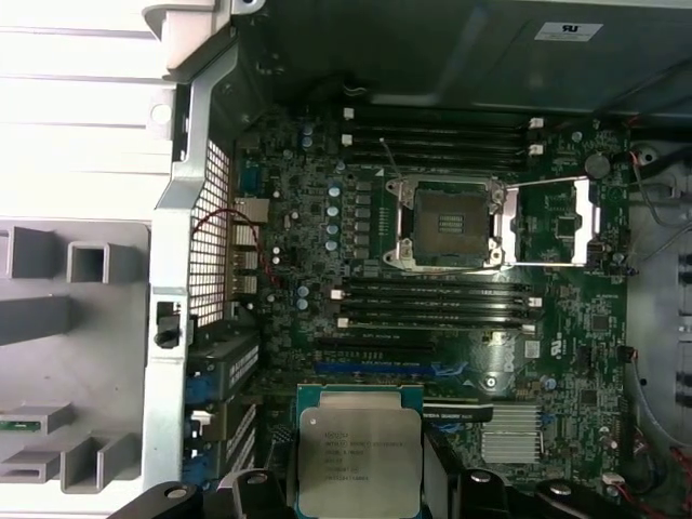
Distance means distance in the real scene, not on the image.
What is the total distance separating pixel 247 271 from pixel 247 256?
14 mm

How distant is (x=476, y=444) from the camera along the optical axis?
32.9 centimetres

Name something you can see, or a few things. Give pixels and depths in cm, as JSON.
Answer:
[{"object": "motherboard", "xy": [561, 378], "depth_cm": 33.2}]

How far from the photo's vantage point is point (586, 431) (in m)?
0.33

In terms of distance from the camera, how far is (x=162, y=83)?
352mm

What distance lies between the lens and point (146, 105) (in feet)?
1.15

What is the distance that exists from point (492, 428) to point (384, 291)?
0.439 ft

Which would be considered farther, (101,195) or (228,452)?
(101,195)

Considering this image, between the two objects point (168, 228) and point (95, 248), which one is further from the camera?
point (95, 248)

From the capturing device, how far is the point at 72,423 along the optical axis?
13.39 inches

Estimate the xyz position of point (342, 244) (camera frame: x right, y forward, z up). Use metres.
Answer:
(-0.003, 0.331, 0.015)

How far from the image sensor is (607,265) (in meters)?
0.34

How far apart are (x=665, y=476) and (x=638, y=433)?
0.04 metres

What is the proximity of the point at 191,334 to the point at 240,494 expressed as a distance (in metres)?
0.11

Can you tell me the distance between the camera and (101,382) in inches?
13.44

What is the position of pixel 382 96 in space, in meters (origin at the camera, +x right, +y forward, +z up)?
(0.027, 0.326, 0.129)

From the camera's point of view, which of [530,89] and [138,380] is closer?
[530,89]

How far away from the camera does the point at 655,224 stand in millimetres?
350
